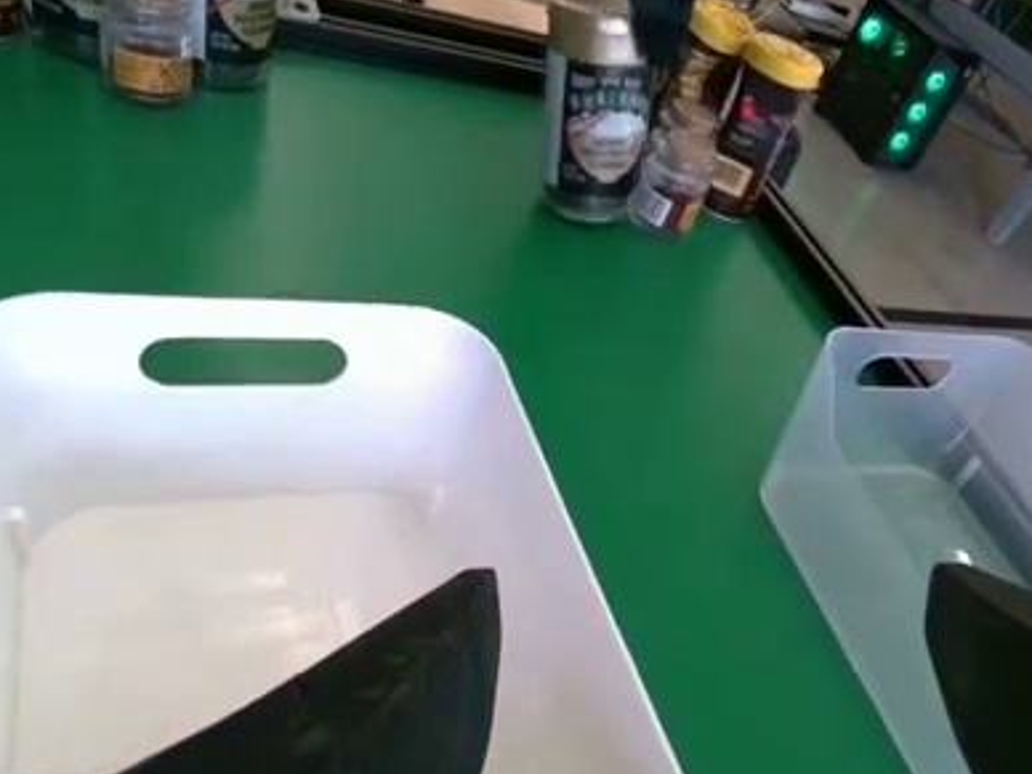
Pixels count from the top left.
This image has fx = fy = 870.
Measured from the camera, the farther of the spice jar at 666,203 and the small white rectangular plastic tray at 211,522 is the spice jar.
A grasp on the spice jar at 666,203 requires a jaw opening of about 37 millimeters.
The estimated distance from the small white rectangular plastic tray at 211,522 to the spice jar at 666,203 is 330 millimeters.
